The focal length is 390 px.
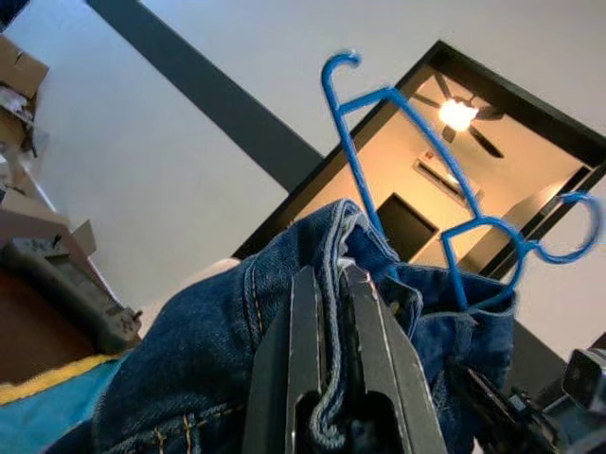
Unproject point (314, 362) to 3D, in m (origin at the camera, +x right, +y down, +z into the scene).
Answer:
(0.002, 0.025, 0.070)

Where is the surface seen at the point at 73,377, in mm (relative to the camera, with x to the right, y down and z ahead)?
(-256, 167, 426)

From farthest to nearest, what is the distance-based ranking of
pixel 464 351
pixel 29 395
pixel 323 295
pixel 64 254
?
1. pixel 64 254
2. pixel 29 395
3. pixel 464 351
4. pixel 323 295

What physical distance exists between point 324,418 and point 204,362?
4.5 centimetres

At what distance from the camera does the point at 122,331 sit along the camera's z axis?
50.6 cm

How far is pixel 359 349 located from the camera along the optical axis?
73mm

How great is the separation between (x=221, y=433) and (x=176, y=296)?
51 mm

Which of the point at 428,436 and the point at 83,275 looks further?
the point at 83,275

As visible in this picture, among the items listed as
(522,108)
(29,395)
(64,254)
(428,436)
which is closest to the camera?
(428,436)

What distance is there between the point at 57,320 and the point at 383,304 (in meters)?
0.528

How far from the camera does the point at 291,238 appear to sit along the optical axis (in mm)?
125

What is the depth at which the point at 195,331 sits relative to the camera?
107mm

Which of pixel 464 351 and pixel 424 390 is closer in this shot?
pixel 424 390

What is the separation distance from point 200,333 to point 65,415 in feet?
1.223

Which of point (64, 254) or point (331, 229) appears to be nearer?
point (331, 229)

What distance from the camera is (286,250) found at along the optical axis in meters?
0.123

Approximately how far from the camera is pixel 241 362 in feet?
0.326

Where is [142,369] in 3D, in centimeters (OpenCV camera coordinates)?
(-4.5, 3.9, 10.6)

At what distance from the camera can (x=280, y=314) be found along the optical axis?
84mm

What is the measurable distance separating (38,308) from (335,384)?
53.2 cm

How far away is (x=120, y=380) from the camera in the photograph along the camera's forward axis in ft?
0.351

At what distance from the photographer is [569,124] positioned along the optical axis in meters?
1.369

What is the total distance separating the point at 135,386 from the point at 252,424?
0.055 meters
